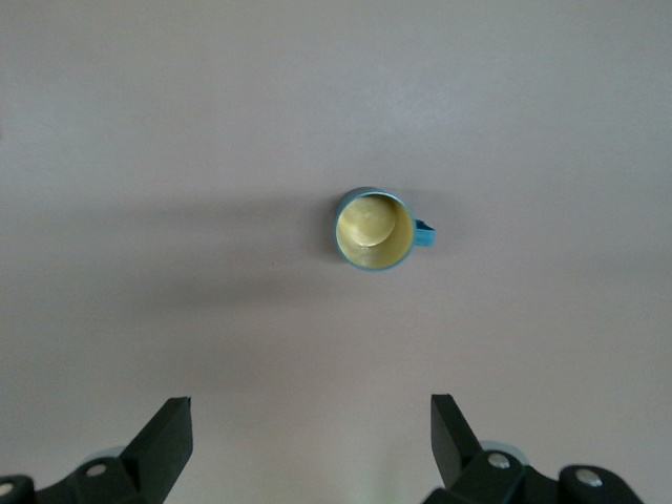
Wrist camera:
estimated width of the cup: 9.9 cm.
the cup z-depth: 49.6 cm.
